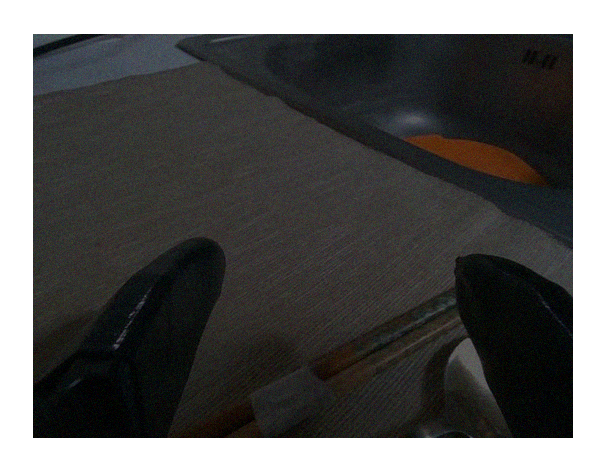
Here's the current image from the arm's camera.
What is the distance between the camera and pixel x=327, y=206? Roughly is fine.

196 millimetres.

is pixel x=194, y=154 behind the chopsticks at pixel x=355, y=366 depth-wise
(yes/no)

Yes.

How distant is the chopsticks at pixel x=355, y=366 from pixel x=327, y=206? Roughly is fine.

91 millimetres.

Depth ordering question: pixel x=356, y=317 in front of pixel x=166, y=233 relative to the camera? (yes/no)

Yes.

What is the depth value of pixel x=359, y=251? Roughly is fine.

173 millimetres.

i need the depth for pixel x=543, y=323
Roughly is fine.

69 millimetres.

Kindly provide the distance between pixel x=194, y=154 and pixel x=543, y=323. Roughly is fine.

199 millimetres.

